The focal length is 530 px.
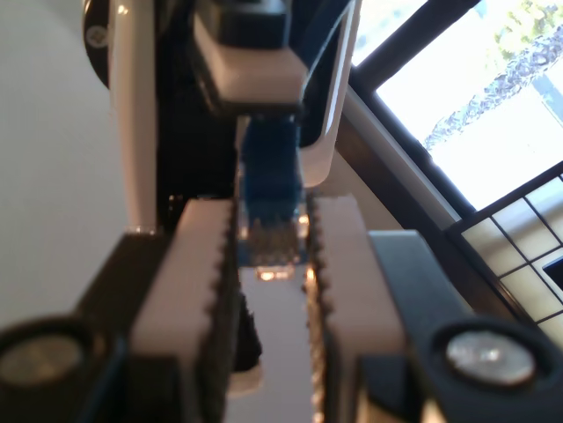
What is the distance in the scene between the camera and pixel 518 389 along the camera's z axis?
0.063 m

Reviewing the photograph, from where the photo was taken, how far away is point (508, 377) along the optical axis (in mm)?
64

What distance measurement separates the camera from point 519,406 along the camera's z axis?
6.0 centimetres

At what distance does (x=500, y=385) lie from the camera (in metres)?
0.063

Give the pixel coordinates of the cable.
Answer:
(268, 185)

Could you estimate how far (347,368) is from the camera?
0.073 m
